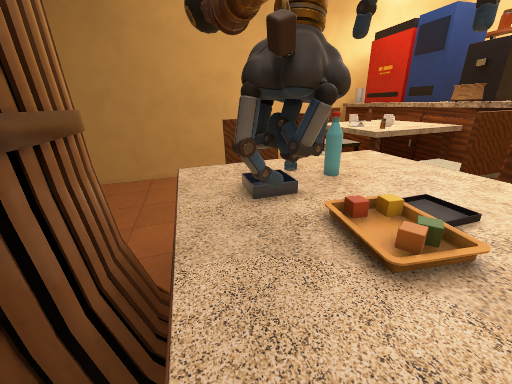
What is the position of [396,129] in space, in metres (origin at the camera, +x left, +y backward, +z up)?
(-1.255, -2.073, 0.558)

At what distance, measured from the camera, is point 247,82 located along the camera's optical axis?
25.1 cm

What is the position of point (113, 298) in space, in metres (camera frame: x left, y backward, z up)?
(0.286, -0.465, -0.214)

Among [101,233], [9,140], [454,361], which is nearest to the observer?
[454,361]

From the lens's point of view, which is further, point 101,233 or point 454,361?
point 101,233

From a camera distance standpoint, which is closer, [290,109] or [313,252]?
[290,109]

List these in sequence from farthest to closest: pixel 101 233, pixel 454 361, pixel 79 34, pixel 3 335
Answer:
pixel 79 34, pixel 101 233, pixel 3 335, pixel 454 361

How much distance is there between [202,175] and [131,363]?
60.0cm

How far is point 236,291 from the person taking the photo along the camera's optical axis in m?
0.341

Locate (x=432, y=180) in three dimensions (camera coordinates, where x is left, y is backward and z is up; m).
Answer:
(-0.587, -0.772, 0.038)

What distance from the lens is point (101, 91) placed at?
113.00 inches

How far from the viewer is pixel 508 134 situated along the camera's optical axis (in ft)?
5.403

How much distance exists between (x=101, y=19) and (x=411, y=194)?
3.564 metres

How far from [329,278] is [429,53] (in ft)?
10.633

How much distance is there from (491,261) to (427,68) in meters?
3.031

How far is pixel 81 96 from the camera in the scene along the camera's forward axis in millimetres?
2830

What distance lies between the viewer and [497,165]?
172.8cm

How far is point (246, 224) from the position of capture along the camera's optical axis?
1.737ft

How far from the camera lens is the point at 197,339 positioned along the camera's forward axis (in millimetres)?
273

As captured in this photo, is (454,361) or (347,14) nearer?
(454,361)

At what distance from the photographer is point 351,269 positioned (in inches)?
14.90

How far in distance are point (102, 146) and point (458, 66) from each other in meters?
4.288

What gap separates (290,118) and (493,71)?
9.249ft
